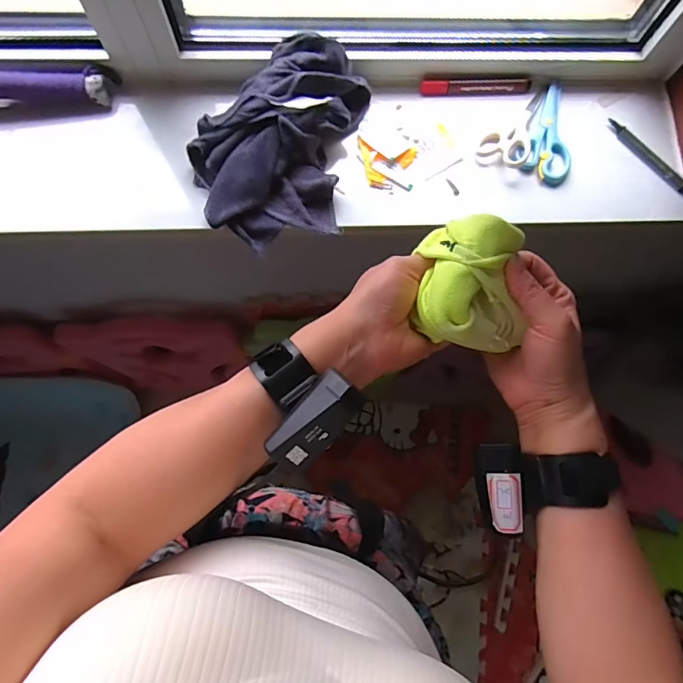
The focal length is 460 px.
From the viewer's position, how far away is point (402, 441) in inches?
54.30

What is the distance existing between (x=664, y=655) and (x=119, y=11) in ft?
2.221

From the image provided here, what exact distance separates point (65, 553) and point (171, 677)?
112 millimetres

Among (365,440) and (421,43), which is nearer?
(421,43)

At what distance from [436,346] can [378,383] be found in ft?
3.321

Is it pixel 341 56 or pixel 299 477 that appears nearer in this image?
pixel 341 56

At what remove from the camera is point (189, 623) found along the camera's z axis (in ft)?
0.628

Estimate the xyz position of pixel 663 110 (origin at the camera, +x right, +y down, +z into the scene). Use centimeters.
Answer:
(37.6, -27.0, 53.2)

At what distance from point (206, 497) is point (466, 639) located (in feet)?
4.099

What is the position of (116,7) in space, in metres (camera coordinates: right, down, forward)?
(-0.215, -0.319, 0.435)

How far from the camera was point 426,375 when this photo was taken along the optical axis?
4.546 feet

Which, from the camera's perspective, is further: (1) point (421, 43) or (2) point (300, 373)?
(1) point (421, 43)

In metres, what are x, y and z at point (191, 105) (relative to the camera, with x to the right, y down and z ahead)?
(-0.186, -0.294, 0.568)

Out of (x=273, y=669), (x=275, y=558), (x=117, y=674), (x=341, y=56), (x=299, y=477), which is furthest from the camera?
(x=299, y=477)

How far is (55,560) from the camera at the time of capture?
23.8 centimetres

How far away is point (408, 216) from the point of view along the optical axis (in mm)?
494

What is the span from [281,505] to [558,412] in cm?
24.8

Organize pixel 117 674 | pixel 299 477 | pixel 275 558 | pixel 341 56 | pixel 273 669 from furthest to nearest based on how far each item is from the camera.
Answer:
1. pixel 299 477
2. pixel 341 56
3. pixel 275 558
4. pixel 273 669
5. pixel 117 674

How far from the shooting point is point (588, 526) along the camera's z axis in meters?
0.318

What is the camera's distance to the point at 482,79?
53.1 cm

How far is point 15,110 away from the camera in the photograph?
52.0 cm

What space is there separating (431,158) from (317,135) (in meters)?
0.129

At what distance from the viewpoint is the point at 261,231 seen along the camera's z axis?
0.485 metres
